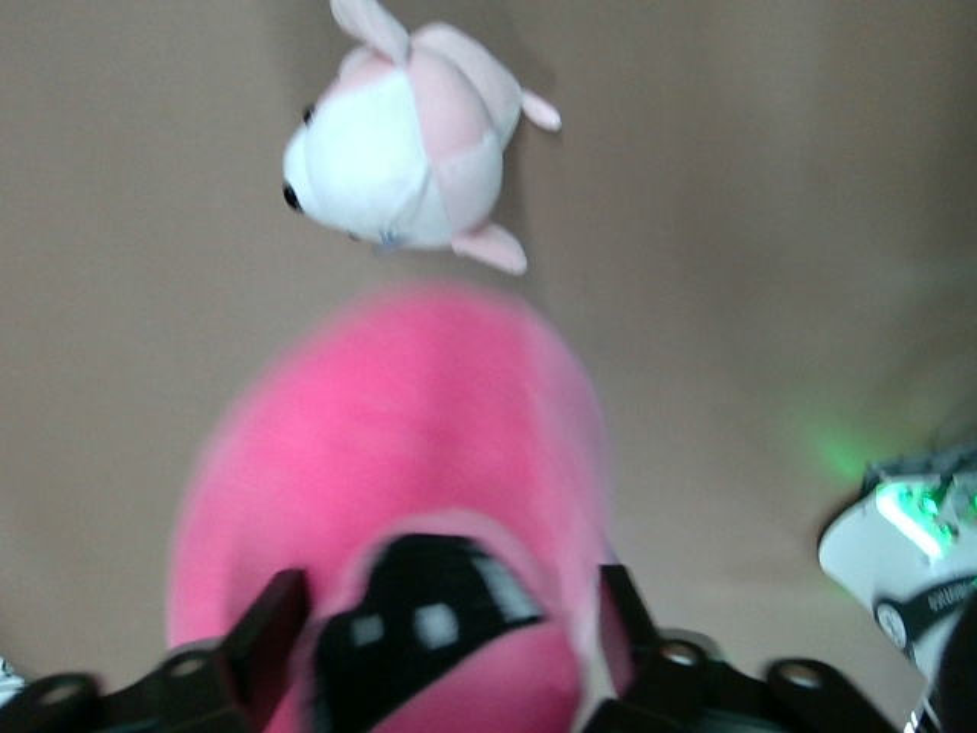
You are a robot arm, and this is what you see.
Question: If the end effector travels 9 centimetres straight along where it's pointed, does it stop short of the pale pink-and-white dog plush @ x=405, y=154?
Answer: Yes.

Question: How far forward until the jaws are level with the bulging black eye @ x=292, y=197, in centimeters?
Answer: ~15.7 centimetres.

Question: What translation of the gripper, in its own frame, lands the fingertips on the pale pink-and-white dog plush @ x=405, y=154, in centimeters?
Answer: 2.9 centimetres left, then 14.6 centimetres up, then 13.0 centimetres forward.

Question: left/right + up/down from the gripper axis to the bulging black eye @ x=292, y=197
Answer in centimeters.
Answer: 9.1 centimetres left, then 13.1 centimetres up.

